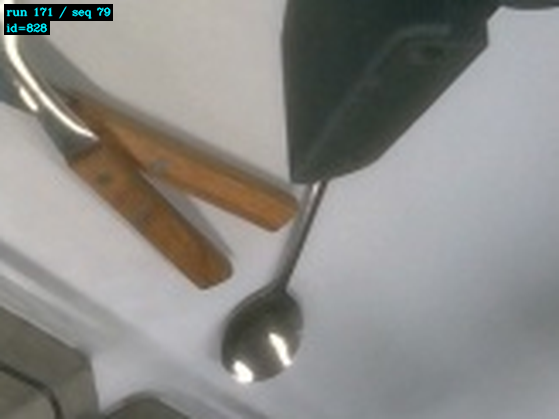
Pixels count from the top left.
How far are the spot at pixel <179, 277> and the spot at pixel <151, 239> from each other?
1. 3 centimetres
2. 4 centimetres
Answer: 2.
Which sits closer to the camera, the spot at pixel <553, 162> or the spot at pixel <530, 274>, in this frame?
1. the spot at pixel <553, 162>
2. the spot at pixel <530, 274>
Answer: 1.
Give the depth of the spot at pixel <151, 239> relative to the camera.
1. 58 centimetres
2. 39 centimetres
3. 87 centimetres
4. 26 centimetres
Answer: 4.
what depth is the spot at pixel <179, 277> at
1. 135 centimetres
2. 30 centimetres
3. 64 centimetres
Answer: 2.
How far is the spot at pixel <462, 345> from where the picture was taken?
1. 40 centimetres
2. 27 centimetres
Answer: 1.
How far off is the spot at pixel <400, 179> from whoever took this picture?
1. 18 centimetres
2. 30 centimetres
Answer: 2.
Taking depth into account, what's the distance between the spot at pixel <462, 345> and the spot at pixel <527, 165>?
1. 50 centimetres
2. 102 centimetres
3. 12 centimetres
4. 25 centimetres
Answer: 3.
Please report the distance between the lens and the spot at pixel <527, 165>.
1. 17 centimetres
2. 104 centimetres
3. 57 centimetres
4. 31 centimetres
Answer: 4.
